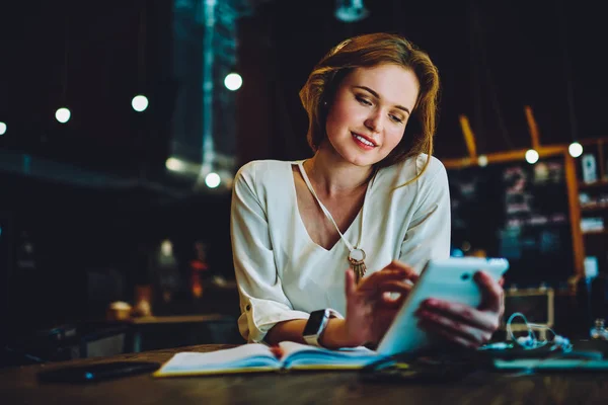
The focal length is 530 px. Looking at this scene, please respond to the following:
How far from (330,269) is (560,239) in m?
5.45

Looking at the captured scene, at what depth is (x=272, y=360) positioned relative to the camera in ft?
2.73

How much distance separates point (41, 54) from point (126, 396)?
5327 millimetres

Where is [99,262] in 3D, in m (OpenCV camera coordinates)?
(-2.98, 0.88, 7.68)

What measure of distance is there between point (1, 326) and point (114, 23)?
4.53 m

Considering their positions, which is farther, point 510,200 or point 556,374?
point 510,200

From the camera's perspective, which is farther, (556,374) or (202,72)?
(202,72)

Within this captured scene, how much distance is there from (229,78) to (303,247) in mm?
2888

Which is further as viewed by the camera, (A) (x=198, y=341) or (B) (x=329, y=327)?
(A) (x=198, y=341)

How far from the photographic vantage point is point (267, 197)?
1.46 meters

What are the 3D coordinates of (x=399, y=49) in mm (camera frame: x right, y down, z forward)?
(266, -426, 1460)

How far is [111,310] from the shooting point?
3.98m

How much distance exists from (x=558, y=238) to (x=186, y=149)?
16.4 ft

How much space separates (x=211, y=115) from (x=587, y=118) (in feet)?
16.8

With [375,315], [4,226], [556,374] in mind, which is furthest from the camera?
[4,226]

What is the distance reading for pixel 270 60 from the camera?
7742 mm

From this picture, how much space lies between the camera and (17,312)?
328cm

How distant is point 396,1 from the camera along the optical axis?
21.8 feet

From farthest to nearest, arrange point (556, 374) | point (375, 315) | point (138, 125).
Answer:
point (138, 125) → point (375, 315) → point (556, 374)

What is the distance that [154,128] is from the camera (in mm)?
5938

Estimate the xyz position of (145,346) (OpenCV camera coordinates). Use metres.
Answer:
(-0.88, 0.80, 2.92)

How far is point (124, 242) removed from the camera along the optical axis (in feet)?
25.8

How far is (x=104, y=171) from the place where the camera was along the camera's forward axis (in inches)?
247
